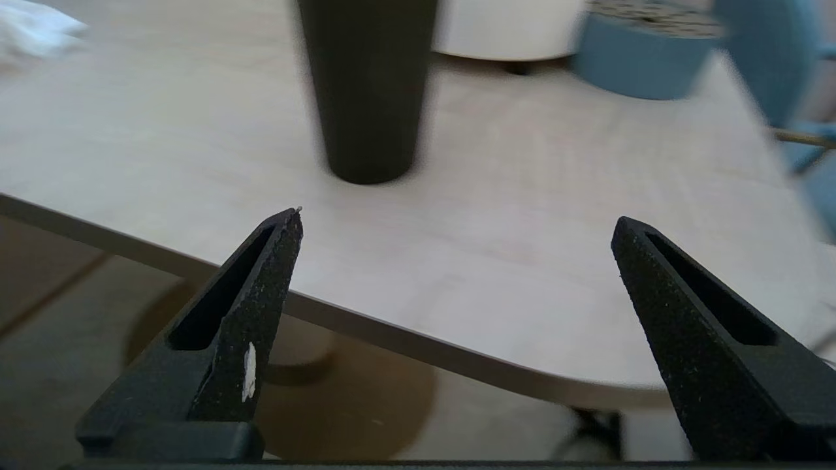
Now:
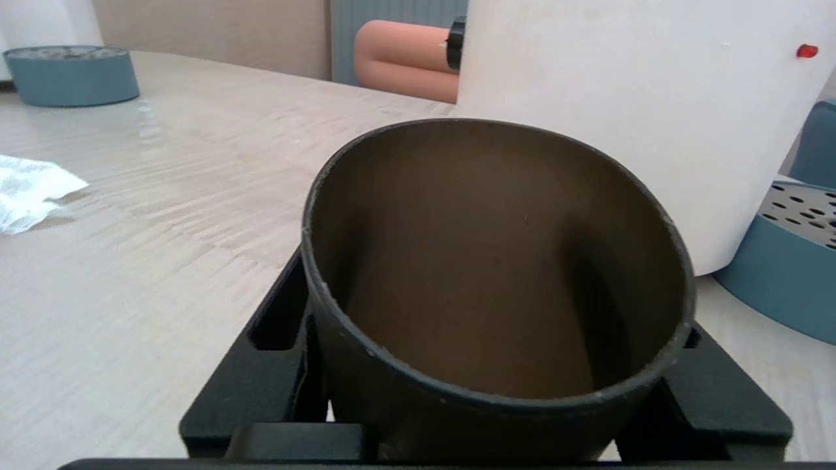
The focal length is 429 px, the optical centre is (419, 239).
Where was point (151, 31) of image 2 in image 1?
out of view
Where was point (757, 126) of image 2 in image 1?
out of view
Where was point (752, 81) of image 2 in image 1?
out of view
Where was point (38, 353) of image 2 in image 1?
[106, 117]
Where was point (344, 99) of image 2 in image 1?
out of view
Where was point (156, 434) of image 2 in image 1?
[200, 144]
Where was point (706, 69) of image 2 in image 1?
out of view
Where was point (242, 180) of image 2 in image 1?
[211, 21]
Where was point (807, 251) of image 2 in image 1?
[616, 33]
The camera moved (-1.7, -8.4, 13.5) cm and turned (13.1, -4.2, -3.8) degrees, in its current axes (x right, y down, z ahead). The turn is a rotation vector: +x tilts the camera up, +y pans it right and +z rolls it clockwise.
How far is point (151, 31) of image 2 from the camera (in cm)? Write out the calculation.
Match in image 1: out of view, so can't triangulate
Depth by eye ≈ 94.3 cm
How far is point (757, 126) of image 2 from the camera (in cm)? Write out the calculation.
Match in image 1: out of view, so can't triangulate
Depth by eye ≈ 22.8 cm
